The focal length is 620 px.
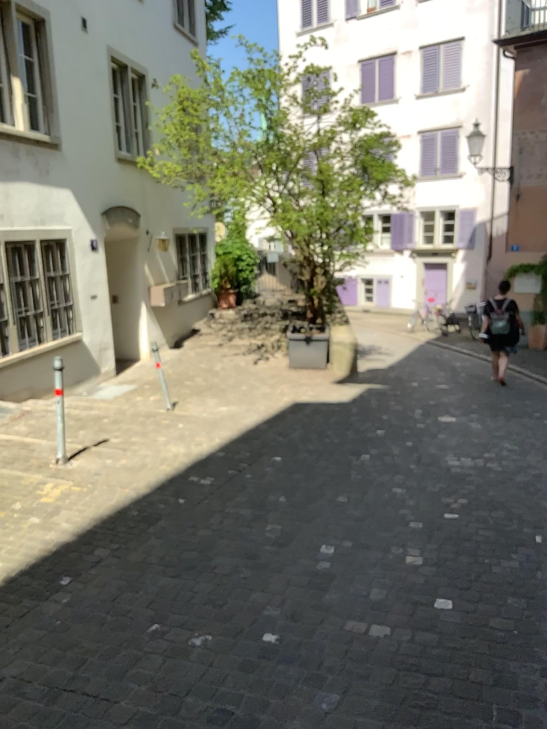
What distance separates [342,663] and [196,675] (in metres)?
0.58

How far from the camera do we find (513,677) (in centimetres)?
237

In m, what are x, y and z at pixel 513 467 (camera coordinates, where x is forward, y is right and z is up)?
(4.90, 1.89, -0.83)

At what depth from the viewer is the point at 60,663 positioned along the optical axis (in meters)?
2.51

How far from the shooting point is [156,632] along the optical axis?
2719 mm

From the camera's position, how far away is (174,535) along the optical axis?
372 centimetres

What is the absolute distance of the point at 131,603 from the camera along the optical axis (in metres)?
2.96

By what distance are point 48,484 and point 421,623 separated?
2.91 m

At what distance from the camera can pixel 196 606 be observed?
2.92 m

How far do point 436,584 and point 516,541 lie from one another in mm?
759

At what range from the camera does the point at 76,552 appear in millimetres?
3486

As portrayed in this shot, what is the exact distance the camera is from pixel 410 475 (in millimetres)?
4801

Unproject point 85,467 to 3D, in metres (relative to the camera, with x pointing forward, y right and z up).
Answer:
(4.91, -1.51, -0.83)

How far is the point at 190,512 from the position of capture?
407 centimetres

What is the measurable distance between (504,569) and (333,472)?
6.01ft

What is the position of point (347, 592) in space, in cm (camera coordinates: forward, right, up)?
(302, 36, -113)
